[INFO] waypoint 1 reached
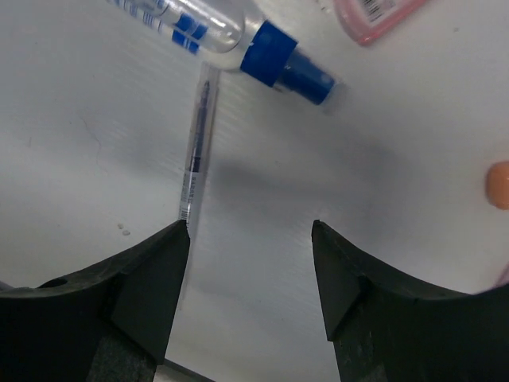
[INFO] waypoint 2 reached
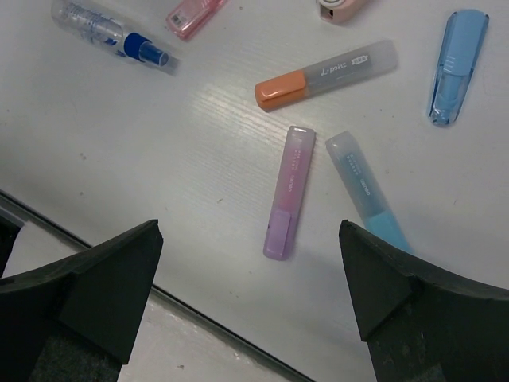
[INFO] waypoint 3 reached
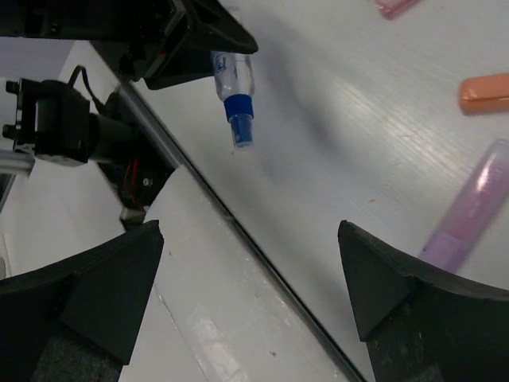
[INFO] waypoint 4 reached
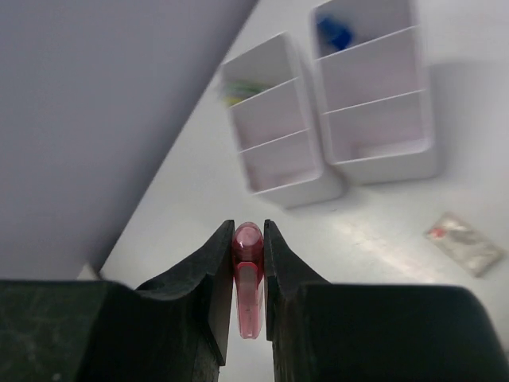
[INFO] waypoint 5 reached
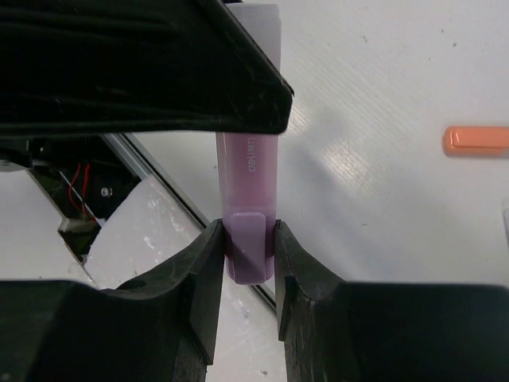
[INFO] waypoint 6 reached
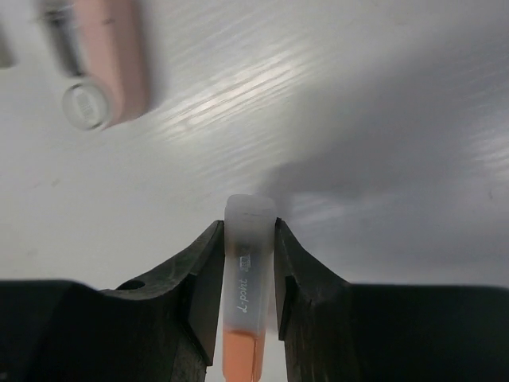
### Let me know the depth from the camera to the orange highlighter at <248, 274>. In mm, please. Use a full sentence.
The z-distance from the camera to the orange highlighter at <248, 274> is 143 mm.

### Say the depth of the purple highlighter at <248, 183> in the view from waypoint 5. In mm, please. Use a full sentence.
The purple highlighter at <248, 183> in the view from waypoint 5 sits 123 mm from the camera.

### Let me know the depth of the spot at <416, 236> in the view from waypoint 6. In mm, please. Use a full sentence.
The spot at <416, 236> in the view from waypoint 6 has a depth from the camera of 159 mm.

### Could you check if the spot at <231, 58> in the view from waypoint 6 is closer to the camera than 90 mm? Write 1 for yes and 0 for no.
0

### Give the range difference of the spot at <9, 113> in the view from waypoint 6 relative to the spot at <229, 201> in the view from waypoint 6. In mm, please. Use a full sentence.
Subtracting the depth of the spot at <229, 201> in the view from waypoint 6 from that of the spot at <9, 113> in the view from waypoint 6 gives 52 mm.

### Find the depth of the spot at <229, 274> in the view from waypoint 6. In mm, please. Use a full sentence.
From the lens, the spot at <229, 274> in the view from waypoint 6 is about 145 mm away.

